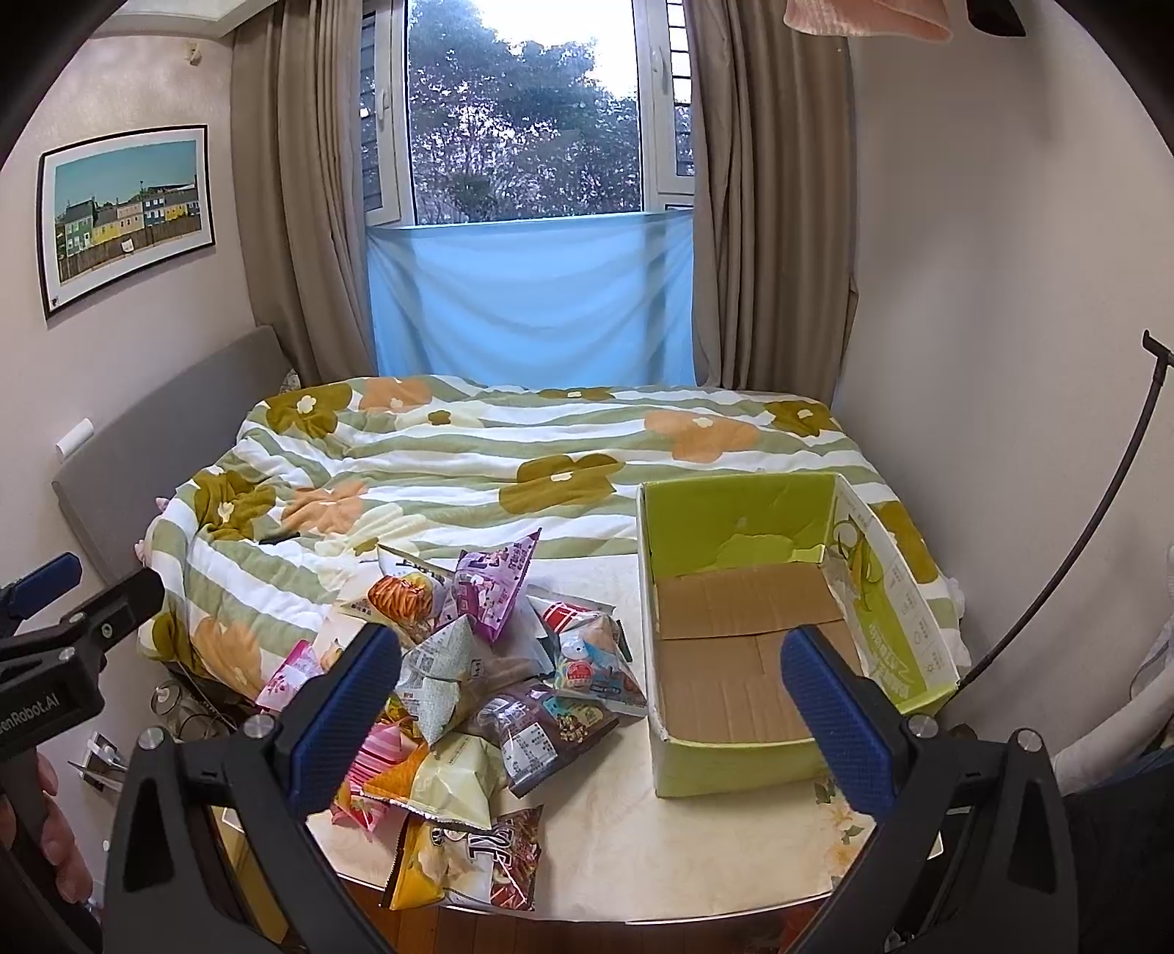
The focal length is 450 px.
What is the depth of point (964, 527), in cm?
79.3
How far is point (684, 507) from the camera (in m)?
0.50
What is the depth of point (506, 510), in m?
0.97
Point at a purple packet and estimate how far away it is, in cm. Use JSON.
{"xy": [486, 581], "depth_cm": 44.1}
